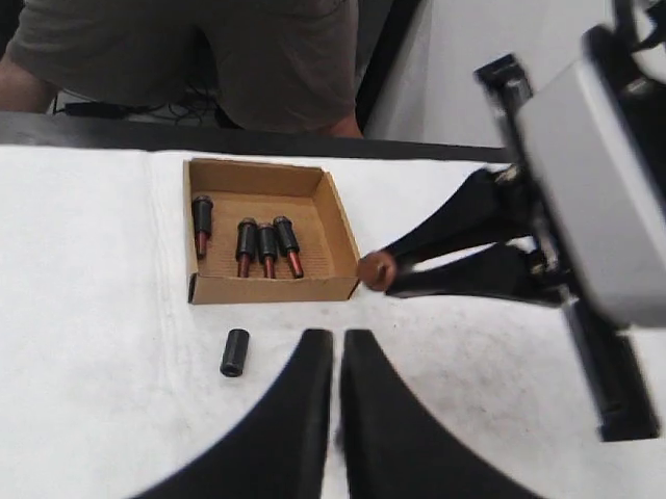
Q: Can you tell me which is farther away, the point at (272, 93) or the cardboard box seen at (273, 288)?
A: The point at (272, 93)
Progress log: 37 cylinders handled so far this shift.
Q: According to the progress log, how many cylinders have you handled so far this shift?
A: 37 cylinders
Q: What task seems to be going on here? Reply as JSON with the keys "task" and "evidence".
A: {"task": "possibly collecting small dark cylinders into a cardboard box, or taking them out of it", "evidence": "four dark cylindrical items are in the box, another black cylinder lies on the table, and a gripper is nearby"}
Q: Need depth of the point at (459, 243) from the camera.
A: 226 millimeters
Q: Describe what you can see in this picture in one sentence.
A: A shallow cardboard box holding four dark cylindrical items with reddish ends sits on a white table, with another short black cylinder lying in front of it, a robot arm or gripper with a reddish-brown tip at the right, and a seated person in shorts behind.
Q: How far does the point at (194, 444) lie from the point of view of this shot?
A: 350 millimeters
